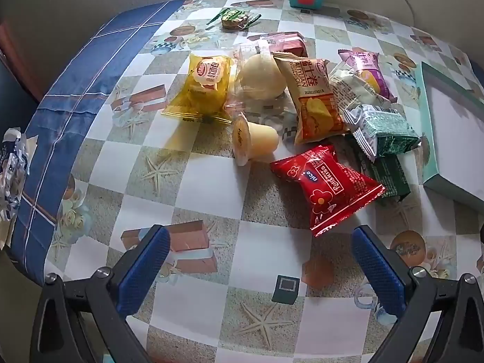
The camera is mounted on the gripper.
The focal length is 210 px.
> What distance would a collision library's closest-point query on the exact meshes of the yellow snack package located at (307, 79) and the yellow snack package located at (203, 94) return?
0.051 meters
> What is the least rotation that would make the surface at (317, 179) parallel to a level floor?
10 deg
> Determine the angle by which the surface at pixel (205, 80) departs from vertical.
65 deg
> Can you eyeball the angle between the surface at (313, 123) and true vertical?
42 deg
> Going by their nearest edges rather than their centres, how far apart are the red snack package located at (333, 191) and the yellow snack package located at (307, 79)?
0.012 meters
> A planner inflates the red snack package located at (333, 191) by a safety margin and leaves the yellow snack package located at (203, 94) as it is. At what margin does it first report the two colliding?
0.069 meters
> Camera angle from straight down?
21 deg
